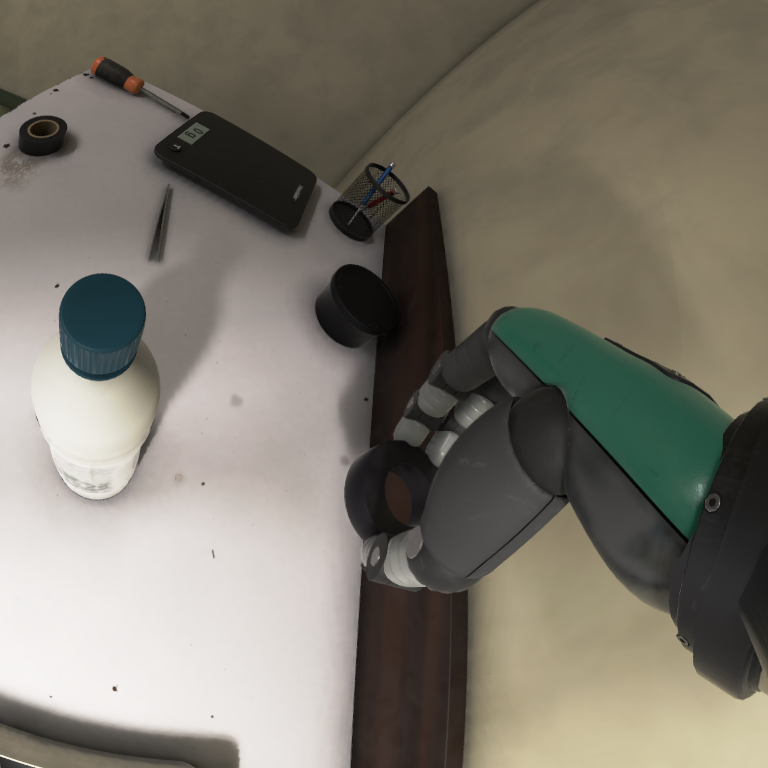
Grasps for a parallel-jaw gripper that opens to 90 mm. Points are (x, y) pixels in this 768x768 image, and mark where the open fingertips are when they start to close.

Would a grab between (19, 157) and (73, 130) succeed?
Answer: Yes

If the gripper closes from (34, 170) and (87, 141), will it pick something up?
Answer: No

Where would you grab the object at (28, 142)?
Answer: [[10, 141], [72, 138]]

